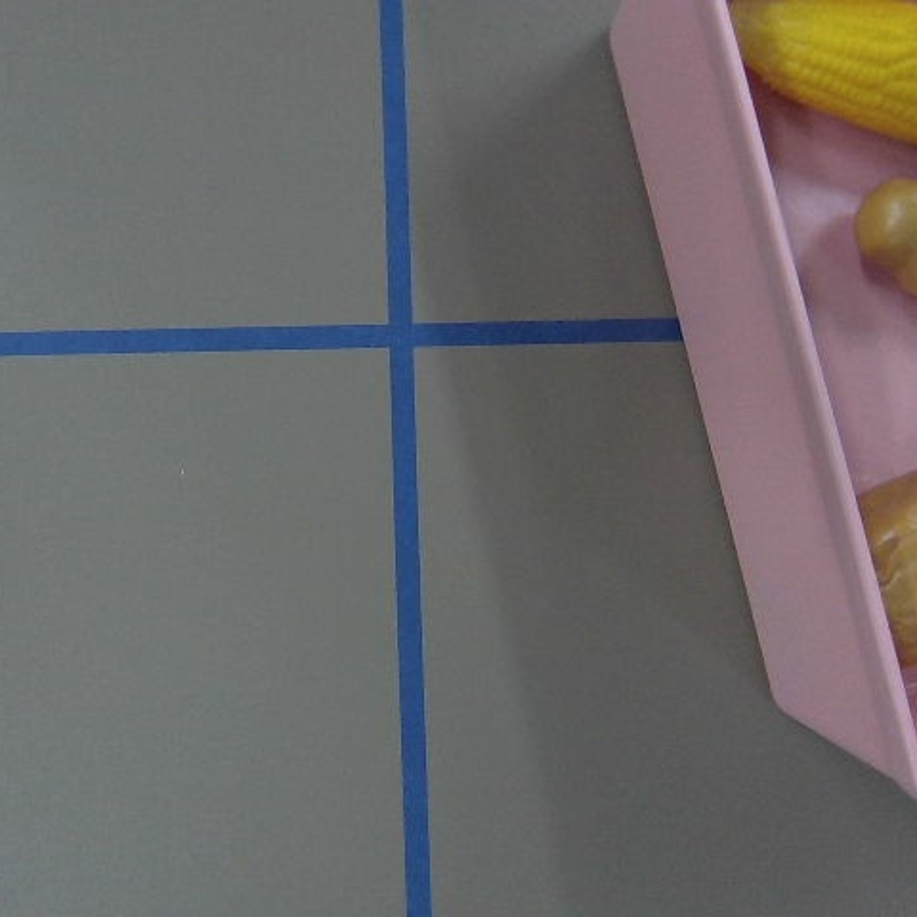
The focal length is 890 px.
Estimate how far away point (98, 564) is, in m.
0.360
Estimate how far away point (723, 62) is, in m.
0.278
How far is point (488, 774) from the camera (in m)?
0.356
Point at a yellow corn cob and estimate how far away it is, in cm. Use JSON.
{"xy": [868, 62], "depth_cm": 33.9}
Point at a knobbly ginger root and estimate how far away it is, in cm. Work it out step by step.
Location: (902, 228)
Opposite edges: (903, 178), (903, 289)
Span in pixels = 289 - 178 = 111 px
Actual span ≈ 4.3 cm
Depth = focal length * actual span / span in pixels = 890 * 4.3 / 111 = 34.5 cm
